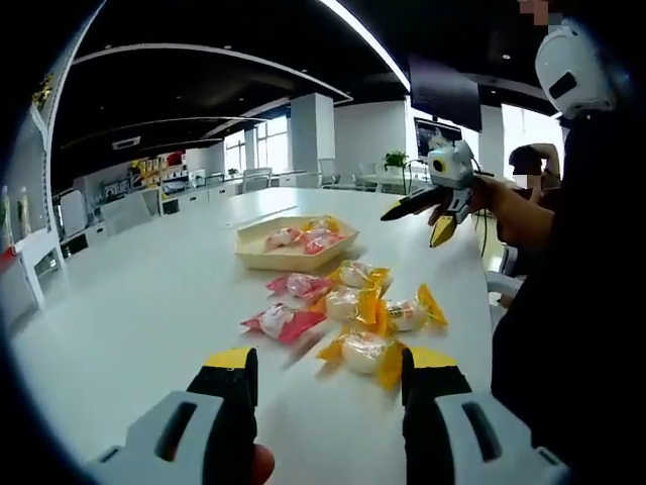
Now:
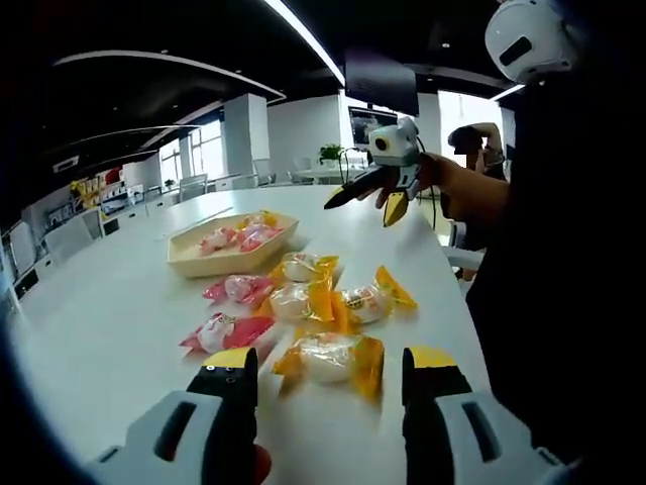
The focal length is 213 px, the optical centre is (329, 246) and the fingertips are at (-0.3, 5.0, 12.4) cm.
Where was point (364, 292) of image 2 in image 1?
[405, 305]
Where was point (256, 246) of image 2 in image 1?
[319, 250]
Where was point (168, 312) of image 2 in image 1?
[228, 295]
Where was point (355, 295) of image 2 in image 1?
[397, 306]
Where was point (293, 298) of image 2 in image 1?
[345, 300]
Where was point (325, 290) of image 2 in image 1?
[373, 298]
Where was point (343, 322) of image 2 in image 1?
[382, 327]
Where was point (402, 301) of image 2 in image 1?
[435, 317]
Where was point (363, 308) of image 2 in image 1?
[401, 318]
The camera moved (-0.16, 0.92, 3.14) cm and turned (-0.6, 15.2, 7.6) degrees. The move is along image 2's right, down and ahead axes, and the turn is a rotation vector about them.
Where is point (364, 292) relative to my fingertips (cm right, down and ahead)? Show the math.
Match in image 1: (405, 305)
Lens distortion: too large to triangulate
Estimated depth ≈ 16.1 cm
Right of the camera = (x − centre x) × depth / focal length = (364 − 329) × 16.1 / 213 = 2.6 cm
Down from the camera = (y − centre y) × depth / focal length = (292 − 246) × 16.1 / 213 = 3.5 cm
Offset = (right, down, depth) − fingertips = (2.6, 3.5, 16.1) − (-0.3, 5.0, 12.4) = (2.9, -1.5, 3.7) cm
Between the fingers? no
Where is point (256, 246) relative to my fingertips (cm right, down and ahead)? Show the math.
Match in image 1: (319, 250)
Lens distortion: small
Corrected for the turn = (319, 250) rotated by (0.6, -15.2, -7.6) degrees = (261, 253)
Parallax in y = 253 − 246 = 7 px, too small to triangulate
Estimated depth ≈ 23.8 cm
Right of the camera ≈ -8.4 cm
Down from the camera ≈ 0.0 cm
Offset = (right, down, depth) − fingertips = (-8.4, 0.0, 23.8) − (-0.3, 5.0, 12.4) = (-8.1, -5.0, 11.4) cm
Between the fingers? no
